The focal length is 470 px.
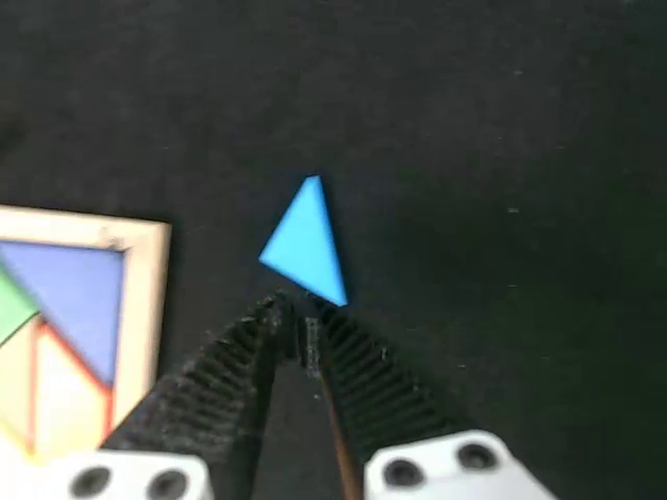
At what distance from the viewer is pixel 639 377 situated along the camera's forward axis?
186 millimetres

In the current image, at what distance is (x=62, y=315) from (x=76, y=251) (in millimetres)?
24

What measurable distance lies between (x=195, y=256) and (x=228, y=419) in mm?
100

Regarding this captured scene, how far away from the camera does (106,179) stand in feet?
0.574

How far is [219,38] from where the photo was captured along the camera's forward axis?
0.570ft

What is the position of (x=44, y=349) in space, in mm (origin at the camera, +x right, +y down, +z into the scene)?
(-105, 39, 176)

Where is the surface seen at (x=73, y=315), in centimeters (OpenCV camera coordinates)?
(-9.4, 2.7, 17.6)

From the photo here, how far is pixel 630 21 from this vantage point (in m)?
0.180

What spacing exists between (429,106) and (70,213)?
0.139m

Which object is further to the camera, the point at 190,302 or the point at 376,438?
the point at 190,302

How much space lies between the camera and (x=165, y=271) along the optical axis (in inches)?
6.98

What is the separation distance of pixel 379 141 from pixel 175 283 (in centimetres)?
9.4

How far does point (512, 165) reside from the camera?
0.180m

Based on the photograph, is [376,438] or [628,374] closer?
[376,438]

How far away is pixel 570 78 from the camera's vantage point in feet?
0.590

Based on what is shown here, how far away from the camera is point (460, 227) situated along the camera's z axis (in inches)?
7.11

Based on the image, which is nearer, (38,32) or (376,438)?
(376,438)
